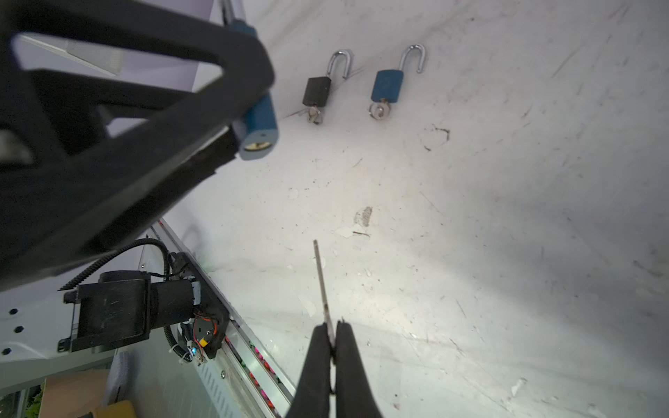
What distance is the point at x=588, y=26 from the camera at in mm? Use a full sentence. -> The scene depth at the point at x=588, y=26 is 144 millimetres.
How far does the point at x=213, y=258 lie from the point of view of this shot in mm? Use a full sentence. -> The point at x=213, y=258 has a depth from the camera of 383 millimetres.
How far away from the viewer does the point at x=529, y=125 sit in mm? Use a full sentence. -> As far as I can tell, the point at x=529, y=125 is 156 millimetres from the camera.
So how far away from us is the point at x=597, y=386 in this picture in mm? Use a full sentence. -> The picture puts the point at x=597, y=386 at a depth of 126 millimetres.
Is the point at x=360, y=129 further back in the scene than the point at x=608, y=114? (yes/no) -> Yes
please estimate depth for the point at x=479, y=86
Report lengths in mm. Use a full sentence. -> The estimated depth of the point at x=479, y=86 from the camera is 176 millimetres.
